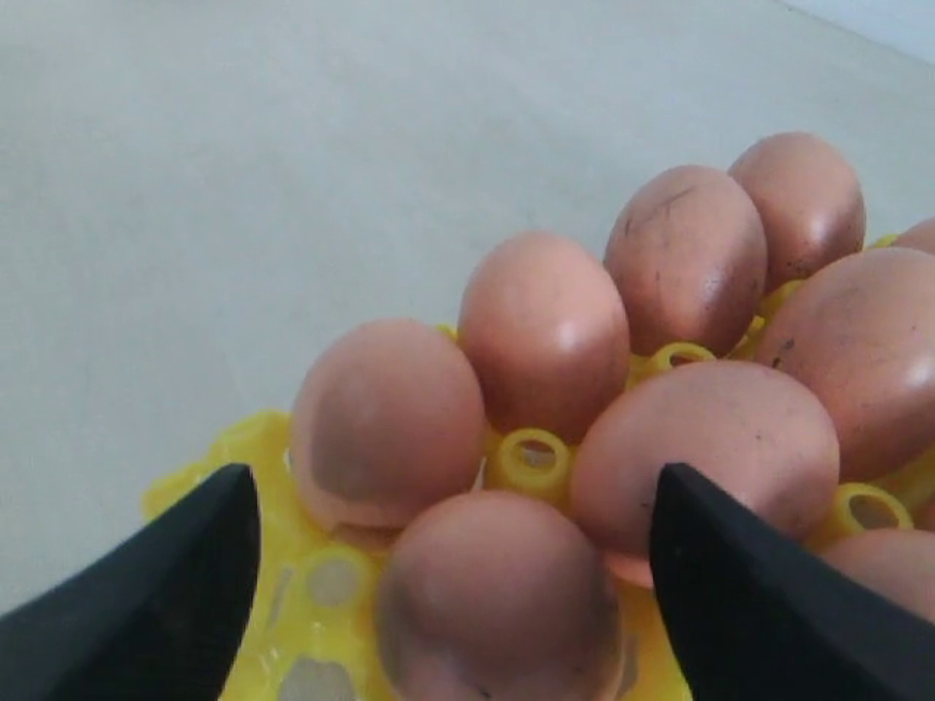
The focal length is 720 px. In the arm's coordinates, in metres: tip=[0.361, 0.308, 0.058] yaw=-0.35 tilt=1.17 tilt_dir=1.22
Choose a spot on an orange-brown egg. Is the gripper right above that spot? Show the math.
Orange-brown egg: at (387, 415)
Spot straight below the gripper: (461, 515)
Error right in the image: about -0.015 m
Error up in the image: about 0.026 m
Image right, in the arm's axes = (cos(yaw), sin(yaw)) = (cos(-0.35), sin(-0.35)) = (0.939, -0.343)
Image up, in the arm's axes = (-sin(yaw), cos(yaw)) = (0.343, 0.939)
Move = error right * image right + error up * image up = -0.015 * (0.939, -0.343) + 0.026 * (0.343, 0.939) = (-0.005, 0.030) m
Target = tip + move = (0.361, 0.308) + (-0.005, 0.030) = (0.356, 0.338) m
Length of the move = sqrt((-0.005)^2 + 0.030^2) = 0.030 m
Lined up (within 0.02 m)? 0.030 >= 0.02, so no
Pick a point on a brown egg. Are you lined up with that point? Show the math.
Brown egg: at (687, 247)
Spot straight below the gripper: (461, 515)
Error right in the image: about 0.057 m
Error up in the image: about 0.082 m
Image right, in the arm's axes = (cos(yaw), sin(yaw)) = (cos(-0.35), sin(-0.35)) = (0.939, -0.343)
Image up, in the arm's axes = (-sin(yaw), cos(yaw)) = (0.343, 0.939)
Move = error right * image right + error up * image up = 0.057 * (0.939, -0.343) + 0.082 * (0.343, 0.939) = (0.082, 0.057) m
Target = tip + move = (0.361, 0.308) + (0.082, 0.057) = (0.443, 0.365) m
Length of the move = sqrt(0.082^2 + 0.057^2) = 0.100 m
Lined up (within 0.02 m)? 0.100 >= 0.02, so no
